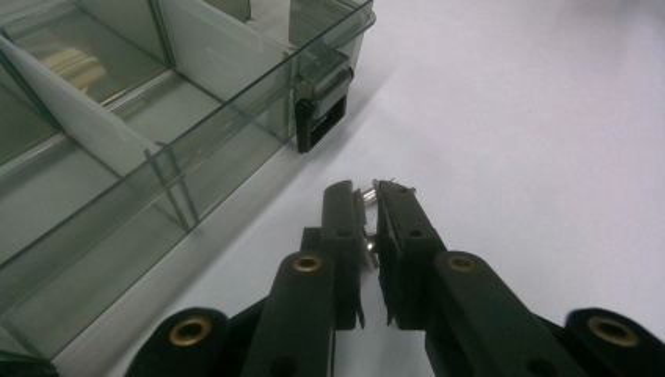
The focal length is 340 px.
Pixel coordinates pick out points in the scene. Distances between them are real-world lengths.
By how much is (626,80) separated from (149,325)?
10.14 inches

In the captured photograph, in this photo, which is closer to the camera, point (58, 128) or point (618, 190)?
point (58, 128)

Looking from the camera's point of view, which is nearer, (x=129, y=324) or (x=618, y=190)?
(x=129, y=324)

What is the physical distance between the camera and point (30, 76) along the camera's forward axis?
0.091m

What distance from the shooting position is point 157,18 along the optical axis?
122 millimetres

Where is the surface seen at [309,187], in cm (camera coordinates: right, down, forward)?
(-0.8, 0.0, 12.3)

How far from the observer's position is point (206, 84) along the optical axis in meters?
0.136

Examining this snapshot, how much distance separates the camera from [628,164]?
0.154 meters

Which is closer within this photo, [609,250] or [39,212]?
[39,212]

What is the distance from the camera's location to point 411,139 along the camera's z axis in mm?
143

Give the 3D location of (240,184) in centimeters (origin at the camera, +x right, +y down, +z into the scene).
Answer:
(-3.1, -0.1, 11.7)

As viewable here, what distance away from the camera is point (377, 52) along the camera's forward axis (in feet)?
0.565

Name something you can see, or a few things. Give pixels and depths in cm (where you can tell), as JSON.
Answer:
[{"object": "clear plastic compartment box", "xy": [157, 148]}, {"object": "black latch", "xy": [319, 121], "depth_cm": 12.0}, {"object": "small silver screw", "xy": [366, 193], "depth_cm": 11.6}]

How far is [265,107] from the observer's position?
0.325ft

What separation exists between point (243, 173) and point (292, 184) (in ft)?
0.059

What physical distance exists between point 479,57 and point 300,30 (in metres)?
0.099

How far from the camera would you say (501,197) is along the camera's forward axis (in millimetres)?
133

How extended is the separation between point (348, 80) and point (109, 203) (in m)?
0.081
